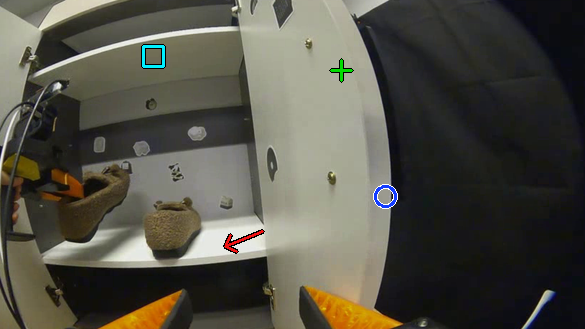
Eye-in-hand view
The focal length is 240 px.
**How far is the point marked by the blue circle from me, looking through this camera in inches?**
4.6 inches

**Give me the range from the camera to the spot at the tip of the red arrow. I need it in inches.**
15.3 inches

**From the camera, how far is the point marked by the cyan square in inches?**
15.3 inches

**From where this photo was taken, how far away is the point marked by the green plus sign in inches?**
4.7 inches

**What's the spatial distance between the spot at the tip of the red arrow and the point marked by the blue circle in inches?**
14.1 inches

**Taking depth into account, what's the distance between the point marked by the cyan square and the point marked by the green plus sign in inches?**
18.6 inches

